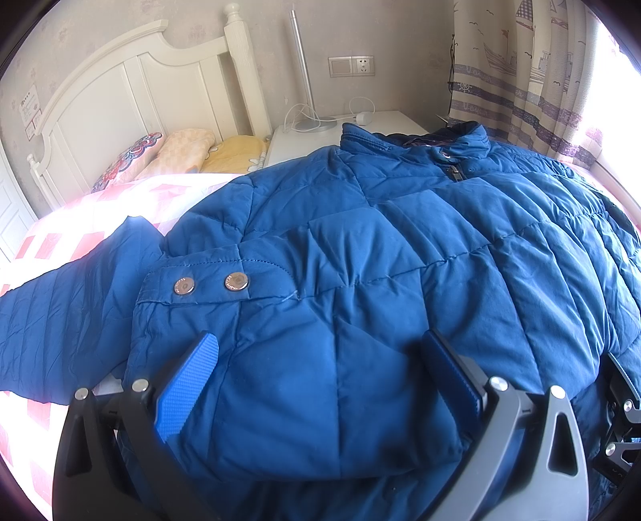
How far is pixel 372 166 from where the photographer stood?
20.0 cm

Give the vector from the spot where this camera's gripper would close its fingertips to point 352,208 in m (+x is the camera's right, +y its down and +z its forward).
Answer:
(0.024, -0.074, 0.042)

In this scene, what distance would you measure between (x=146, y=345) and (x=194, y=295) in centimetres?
3.7

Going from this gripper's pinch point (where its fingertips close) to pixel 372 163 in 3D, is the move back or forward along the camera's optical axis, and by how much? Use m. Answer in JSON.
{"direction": "forward", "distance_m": 0.072}

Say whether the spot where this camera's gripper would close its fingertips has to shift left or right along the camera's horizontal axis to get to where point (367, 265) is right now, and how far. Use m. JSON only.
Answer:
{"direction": "right", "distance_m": 0.024}

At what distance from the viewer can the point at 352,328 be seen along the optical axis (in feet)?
0.35

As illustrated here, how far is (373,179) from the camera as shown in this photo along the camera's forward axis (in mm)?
191

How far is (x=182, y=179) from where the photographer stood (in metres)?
0.32

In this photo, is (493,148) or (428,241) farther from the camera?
(493,148)

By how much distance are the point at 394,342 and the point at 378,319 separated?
13 millimetres

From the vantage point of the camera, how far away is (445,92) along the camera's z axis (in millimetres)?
724

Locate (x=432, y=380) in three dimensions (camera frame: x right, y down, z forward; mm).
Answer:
(49, 50, 91)

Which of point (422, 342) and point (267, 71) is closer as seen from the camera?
point (422, 342)

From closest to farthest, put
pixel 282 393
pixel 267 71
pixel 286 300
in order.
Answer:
pixel 282 393, pixel 286 300, pixel 267 71

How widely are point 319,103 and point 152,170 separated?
0.62 metres

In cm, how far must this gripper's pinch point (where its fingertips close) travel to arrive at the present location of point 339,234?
5.2

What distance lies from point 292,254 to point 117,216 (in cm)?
29.9

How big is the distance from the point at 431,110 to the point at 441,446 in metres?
1.08

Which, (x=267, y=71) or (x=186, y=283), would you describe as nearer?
(x=186, y=283)

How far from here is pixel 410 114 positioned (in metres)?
0.81

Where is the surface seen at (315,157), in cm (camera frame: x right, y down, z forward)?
(-0.5, -10.7, 23.3)

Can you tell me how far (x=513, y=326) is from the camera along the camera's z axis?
8.8 cm

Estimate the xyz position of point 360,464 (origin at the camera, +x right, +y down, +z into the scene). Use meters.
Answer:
(0.015, 0.075, 0.069)

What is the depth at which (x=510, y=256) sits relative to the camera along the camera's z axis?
107 mm

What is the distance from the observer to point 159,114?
0.68 m

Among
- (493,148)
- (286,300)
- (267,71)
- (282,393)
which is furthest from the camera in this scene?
(267,71)

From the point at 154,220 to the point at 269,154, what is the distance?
1.591 feet
